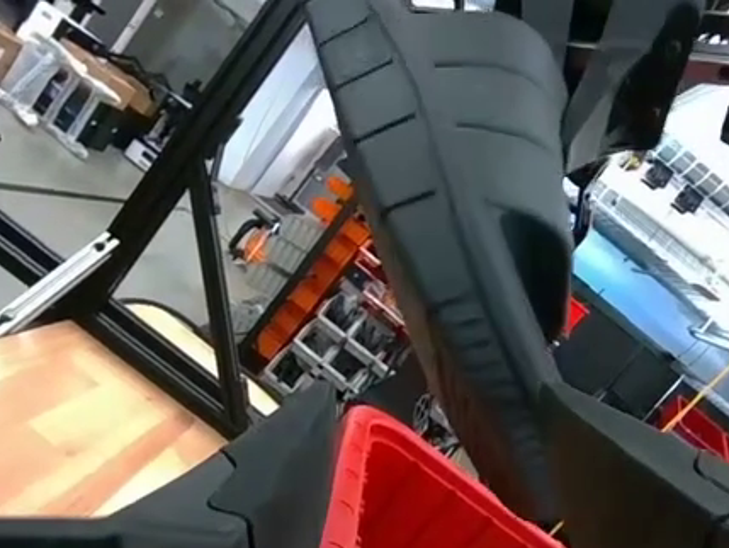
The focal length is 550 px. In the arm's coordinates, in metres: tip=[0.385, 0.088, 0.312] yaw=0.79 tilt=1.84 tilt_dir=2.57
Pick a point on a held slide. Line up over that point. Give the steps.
Held slide: pixel (451, 222)
Spot straight below the gripper: (436, 401)
Gap right in the image ≈ -0.018 m (as if seen from straight overhead; perspective puts the point's pixel right of the landing spot)
Gap up in the image ≈ 0.010 m
Image right, in the arm's axes = (cos(yaw), sin(yaw)) = (cos(0.79), sin(0.79)) = (0.704, 0.710)
Image up, in the arm's axes = (-sin(yaw), cos(yaw)) = (-0.710, 0.704)
Move = gap right · image right + gap up · image up = -0.018 · (0.704, 0.710) + 0.010 · (-0.710, 0.704) = (-0.020, -0.006) m
Goal = tip + move = (0.385, 0.088) + (-0.020, -0.006) = (0.365, 0.082) m
Distance to move = √((-0.020)² + (-0.006)²) = 0.021 m
Lined up before the move (within 0.02 m)? 0.021 ≥ 0.02, so no
